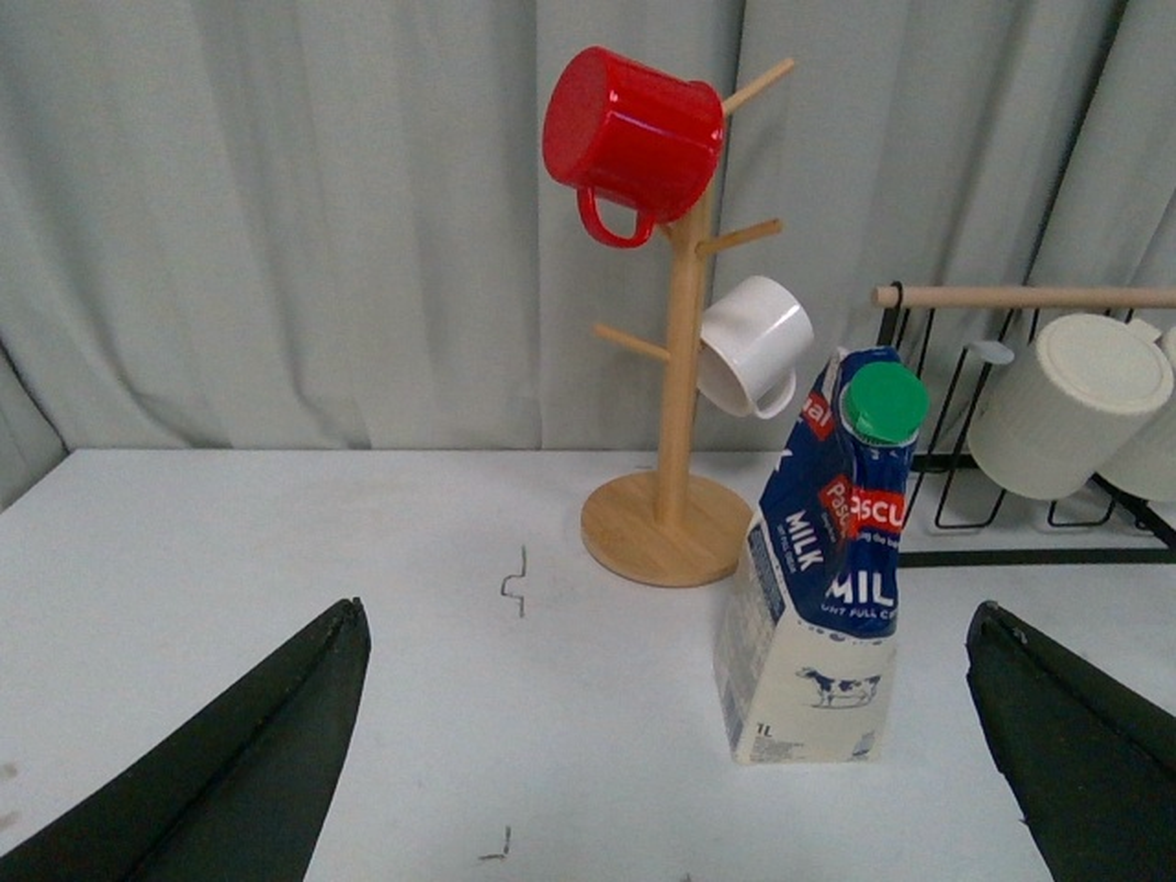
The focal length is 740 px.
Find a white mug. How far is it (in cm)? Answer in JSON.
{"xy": [1075, 395], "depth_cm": 40.1}
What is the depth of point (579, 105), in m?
0.343
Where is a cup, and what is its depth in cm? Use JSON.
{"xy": [757, 329], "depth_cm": 44.7}
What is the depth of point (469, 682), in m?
0.408
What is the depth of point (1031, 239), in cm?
52.2
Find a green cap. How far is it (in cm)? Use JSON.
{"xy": [884, 403], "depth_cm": 26.6}
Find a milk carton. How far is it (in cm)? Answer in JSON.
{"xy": [811, 620], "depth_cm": 29.5}
